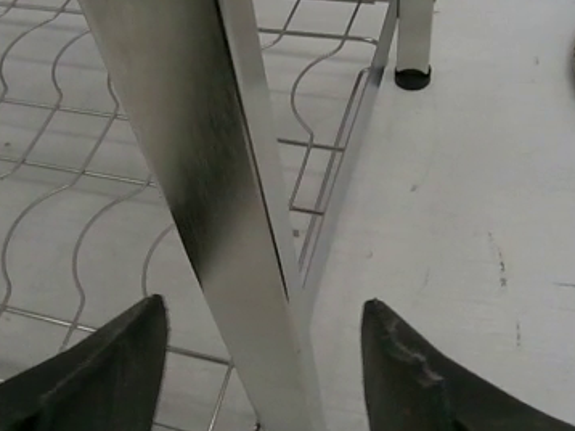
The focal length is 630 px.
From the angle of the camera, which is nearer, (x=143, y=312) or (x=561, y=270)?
(x=143, y=312)

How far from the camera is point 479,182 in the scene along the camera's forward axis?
1.174ft

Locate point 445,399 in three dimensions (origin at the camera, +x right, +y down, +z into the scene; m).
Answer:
(0.022, 0.026, 0.086)

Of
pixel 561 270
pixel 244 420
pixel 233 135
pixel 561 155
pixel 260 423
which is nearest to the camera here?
pixel 233 135

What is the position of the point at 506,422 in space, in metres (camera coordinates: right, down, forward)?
(0.027, 0.026, 0.077)

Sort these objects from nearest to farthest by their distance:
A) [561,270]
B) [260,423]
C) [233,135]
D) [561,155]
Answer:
[233,135]
[260,423]
[561,270]
[561,155]

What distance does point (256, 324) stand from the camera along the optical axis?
0.136m

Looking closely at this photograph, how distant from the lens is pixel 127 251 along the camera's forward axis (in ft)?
1.162

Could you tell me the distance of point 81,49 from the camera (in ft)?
1.523

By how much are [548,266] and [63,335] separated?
0.255 metres

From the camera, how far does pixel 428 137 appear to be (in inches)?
15.02

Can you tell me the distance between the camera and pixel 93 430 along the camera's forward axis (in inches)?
3.83

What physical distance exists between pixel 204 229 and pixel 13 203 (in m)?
0.315

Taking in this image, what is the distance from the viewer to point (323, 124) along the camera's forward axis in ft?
1.302

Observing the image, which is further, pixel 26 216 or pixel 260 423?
pixel 26 216

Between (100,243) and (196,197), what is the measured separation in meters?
0.274

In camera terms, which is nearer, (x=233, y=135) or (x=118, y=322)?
(x=233, y=135)

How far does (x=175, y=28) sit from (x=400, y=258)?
0.890ft

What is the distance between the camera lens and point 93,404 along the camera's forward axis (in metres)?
0.097

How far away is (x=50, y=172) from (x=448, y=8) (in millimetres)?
293

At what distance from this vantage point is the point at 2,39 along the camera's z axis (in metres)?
0.483

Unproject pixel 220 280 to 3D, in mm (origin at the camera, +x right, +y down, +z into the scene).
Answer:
(-13, 13, 124)

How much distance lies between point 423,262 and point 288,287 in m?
0.218
